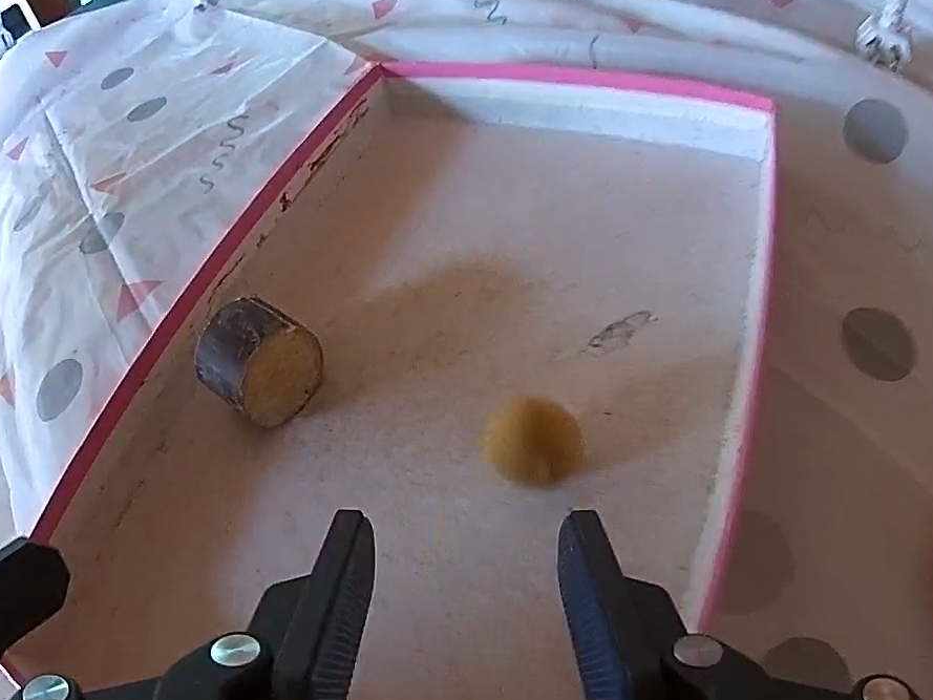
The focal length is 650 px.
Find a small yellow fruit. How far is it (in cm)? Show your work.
Location: (533, 445)
Opposite edges: (484, 441), (581, 441)
Apparent span = 581 - 484 = 97 px
Real span ≈ 2.8 cm
Depth = focal length · real span / apparent span = 650 · 2.8 / 97 = 18.8 cm
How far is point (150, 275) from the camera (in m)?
0.28
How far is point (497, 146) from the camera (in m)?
0.28
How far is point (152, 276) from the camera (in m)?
0.28
